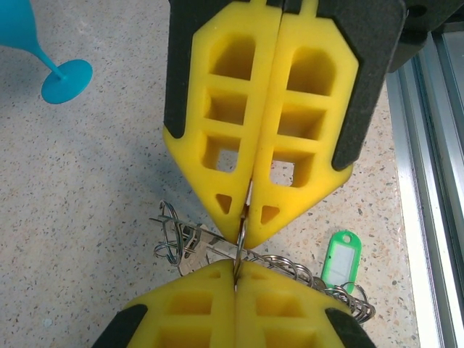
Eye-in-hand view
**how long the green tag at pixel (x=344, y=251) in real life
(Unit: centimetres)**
4 centimeters

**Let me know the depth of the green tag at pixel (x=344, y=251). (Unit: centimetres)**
21 centimeters

